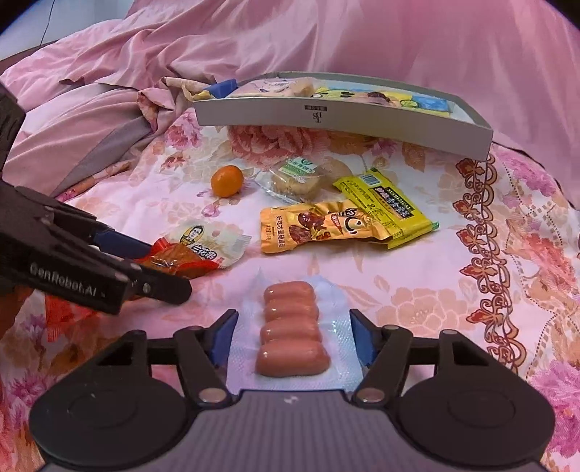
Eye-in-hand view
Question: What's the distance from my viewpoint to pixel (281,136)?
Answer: 326 millimetres

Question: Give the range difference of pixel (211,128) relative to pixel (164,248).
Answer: 166 millimetres

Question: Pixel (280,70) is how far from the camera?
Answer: 472 millimetres

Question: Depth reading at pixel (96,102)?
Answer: 318 millimetres

